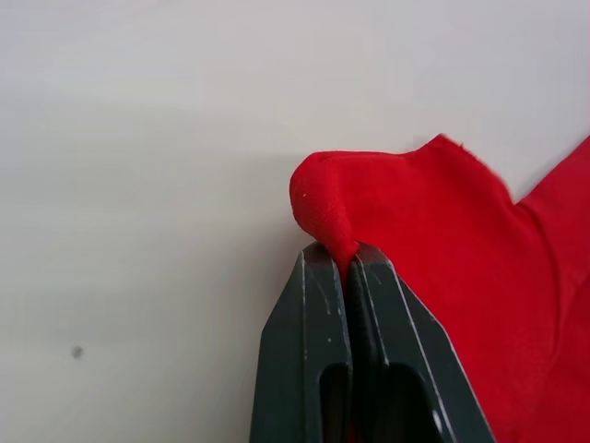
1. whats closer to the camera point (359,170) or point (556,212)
point (359,170)
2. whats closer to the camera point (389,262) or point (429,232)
point (389,262)
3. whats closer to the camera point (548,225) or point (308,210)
point (308,210)
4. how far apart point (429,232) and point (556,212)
approx. 5.6 cm
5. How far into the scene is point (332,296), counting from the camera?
approx. 6.5 cm
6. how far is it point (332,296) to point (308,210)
approx. 2.8 cm
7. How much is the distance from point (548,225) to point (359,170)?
approx. 7.5 cm
